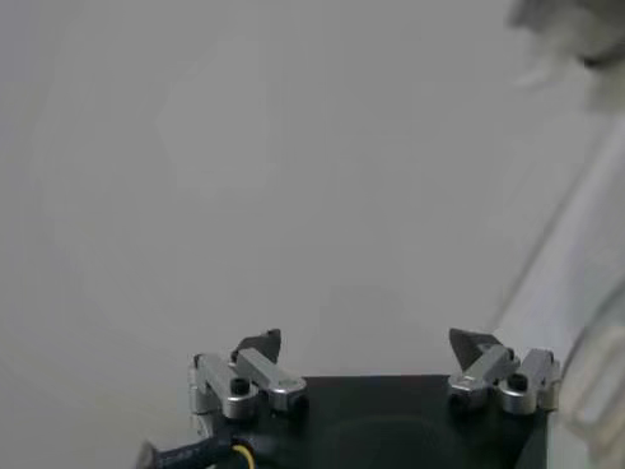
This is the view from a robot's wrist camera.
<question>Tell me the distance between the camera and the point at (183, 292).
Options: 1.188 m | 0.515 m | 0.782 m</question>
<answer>0.782 m</answer>
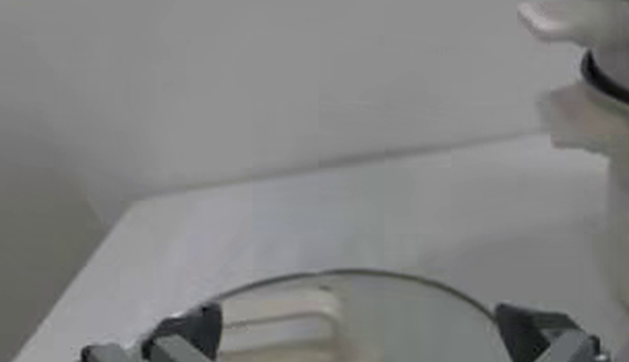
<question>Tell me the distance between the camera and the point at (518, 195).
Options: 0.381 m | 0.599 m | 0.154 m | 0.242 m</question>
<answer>0.599 m</answer>
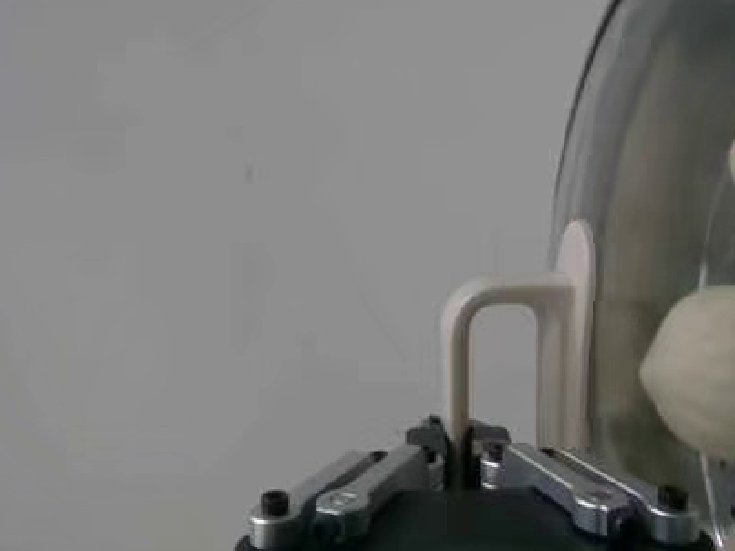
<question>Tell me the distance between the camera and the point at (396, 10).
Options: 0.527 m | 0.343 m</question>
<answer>0.527 m</answer>
